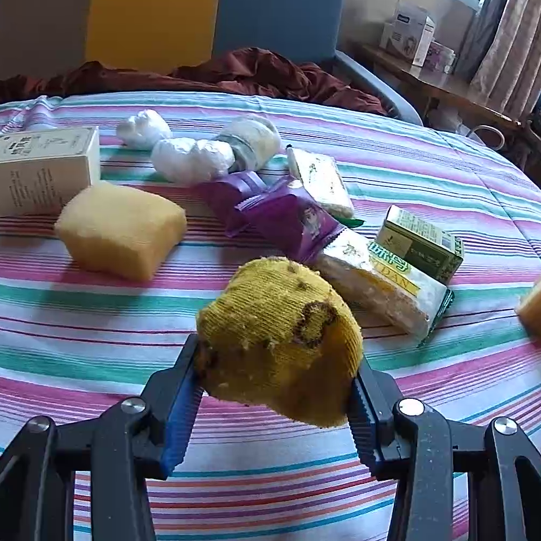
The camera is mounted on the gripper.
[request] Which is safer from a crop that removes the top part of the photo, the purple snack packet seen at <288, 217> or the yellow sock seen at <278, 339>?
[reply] The yellow sock
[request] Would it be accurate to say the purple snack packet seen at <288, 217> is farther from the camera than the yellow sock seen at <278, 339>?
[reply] Yes
